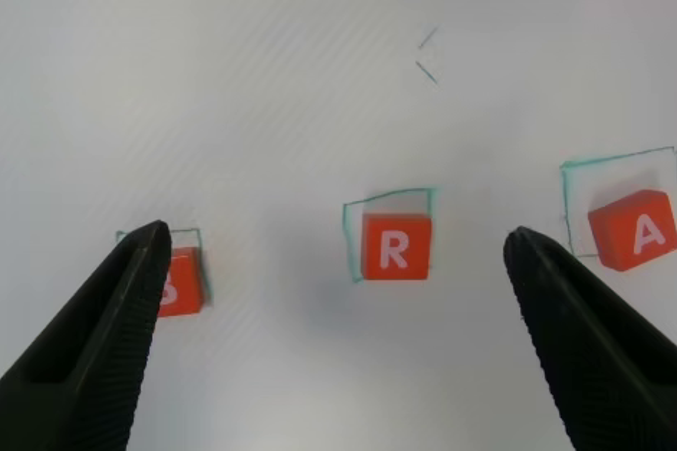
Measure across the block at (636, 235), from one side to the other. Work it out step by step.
Physical size: about 3.2 cm
Edges: (621, 198), (647, 260)
Apparent size = sqrt((647 - 621)^2 + (260 - 198)^2) = 67 px
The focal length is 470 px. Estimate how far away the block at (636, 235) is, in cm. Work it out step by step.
Depth = focal length * physical size / apparent size = 470 * 3.2 / 67 = 22.4 cm
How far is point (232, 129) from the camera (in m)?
0.210
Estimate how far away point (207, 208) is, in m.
0.219
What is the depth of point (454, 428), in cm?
25.4
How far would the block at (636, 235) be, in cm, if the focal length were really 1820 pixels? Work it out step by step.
Depth = focal length * physical size / apparent size = 1820 * 3.2 / 67 = 86.9 cm
